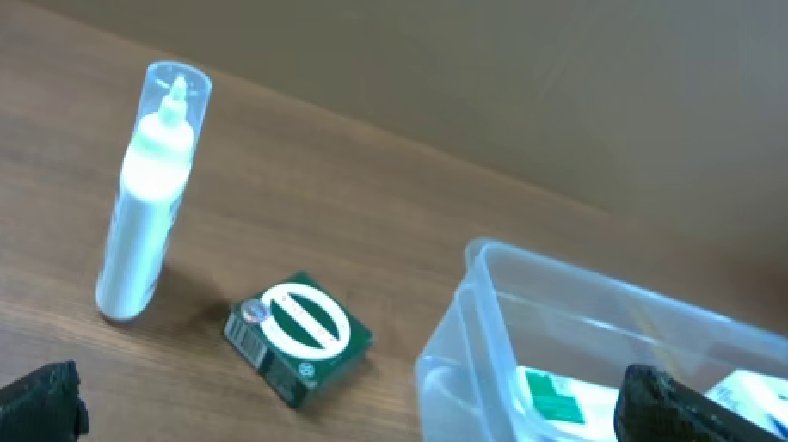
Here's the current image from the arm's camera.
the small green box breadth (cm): 6.4
